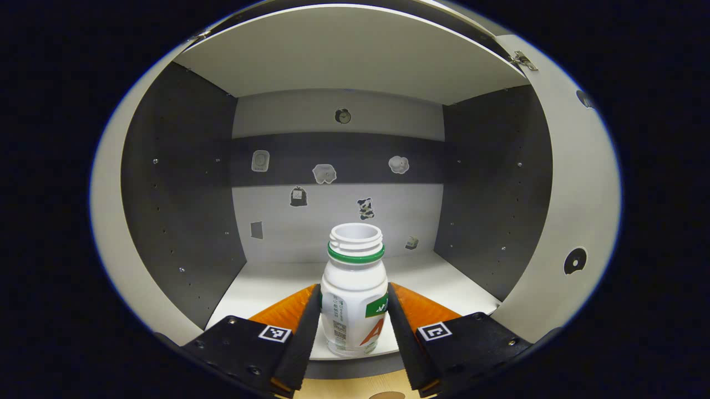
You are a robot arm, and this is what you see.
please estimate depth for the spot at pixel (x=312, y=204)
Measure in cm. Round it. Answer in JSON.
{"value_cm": 34}

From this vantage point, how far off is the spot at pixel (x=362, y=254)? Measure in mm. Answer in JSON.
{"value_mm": 100}

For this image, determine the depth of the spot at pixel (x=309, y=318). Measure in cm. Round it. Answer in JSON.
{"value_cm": 9}

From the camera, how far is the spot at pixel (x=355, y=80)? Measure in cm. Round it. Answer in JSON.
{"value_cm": 26}

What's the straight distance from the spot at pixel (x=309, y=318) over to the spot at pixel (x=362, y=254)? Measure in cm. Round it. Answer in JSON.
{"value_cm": 6}

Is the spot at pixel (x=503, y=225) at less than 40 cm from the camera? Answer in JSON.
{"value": true}

